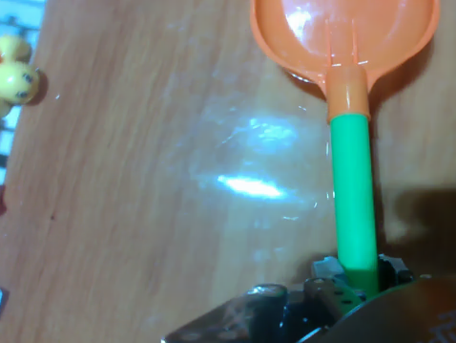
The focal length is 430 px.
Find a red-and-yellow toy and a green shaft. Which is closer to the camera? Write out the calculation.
Red-and-yellow toy: at (5, 79), depth ≈ 28.8 cm
Green shaft: at (353, 179), depth ≈ 18.4 cm
Depths: 18.4 < 28.8
Closer to the camera: green shaft
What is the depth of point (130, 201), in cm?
30.2
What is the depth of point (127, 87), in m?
0.304
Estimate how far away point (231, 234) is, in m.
0.295
